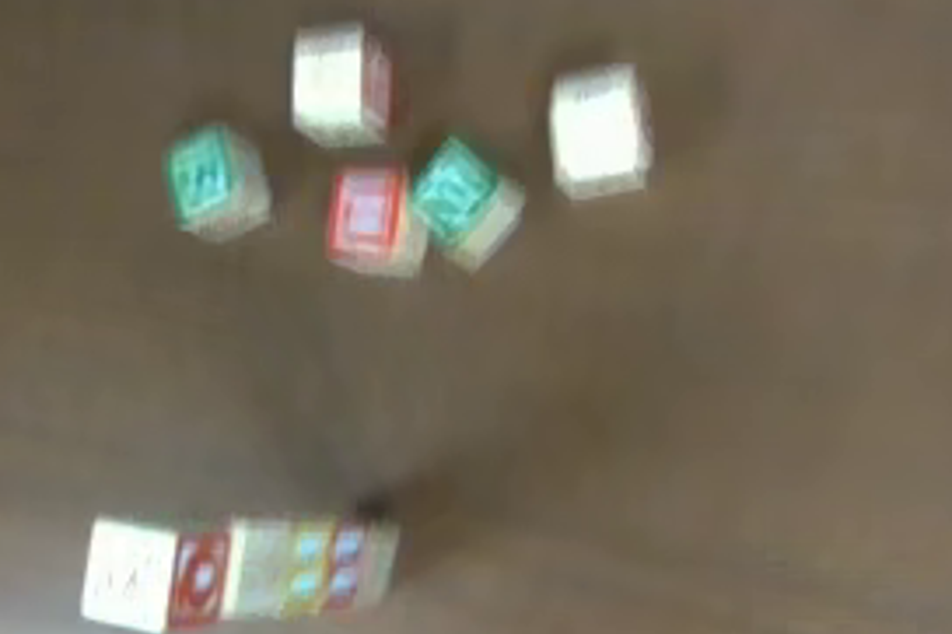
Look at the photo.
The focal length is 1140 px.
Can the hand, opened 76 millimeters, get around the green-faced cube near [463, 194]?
yes

